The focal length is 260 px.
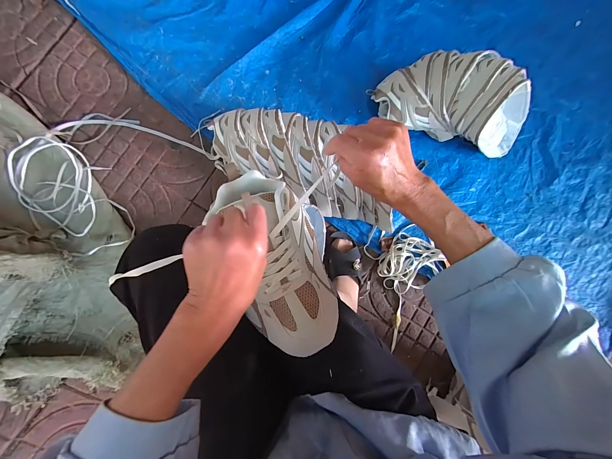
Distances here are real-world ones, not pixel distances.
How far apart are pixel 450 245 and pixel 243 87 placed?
2.232 feet

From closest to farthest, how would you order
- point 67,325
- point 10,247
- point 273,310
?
point 273,310
point 10,247
point 67,325

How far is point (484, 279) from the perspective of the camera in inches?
10.53

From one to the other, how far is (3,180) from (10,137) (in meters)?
0.114

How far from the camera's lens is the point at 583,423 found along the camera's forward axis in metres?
0.195

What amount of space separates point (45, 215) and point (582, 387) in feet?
3.135

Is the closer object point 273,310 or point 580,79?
point 273,310

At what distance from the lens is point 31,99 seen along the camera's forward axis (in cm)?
65.7

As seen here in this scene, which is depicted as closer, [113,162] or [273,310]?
[273,310]

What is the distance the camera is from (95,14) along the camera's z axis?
0.685 metres

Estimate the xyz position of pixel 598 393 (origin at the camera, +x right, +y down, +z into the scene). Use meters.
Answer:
(0.224, 0.126, 0.201)

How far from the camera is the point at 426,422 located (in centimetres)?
31.7

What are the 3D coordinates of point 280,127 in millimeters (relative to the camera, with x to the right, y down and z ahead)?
(-53, -219, 559)

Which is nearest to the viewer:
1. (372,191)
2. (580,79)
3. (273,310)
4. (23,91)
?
(372,191)

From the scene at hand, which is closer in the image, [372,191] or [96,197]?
[372,191]

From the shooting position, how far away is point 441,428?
32.0 centimetres

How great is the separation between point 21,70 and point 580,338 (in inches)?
46.25

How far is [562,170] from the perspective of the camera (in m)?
0.759

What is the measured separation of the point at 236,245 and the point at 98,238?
0.608 meters

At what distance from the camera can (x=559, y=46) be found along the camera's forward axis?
791mm

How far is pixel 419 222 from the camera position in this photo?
281 millimetres

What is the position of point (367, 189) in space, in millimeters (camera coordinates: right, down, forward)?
(65, -43, 278)

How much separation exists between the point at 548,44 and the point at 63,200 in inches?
56.04
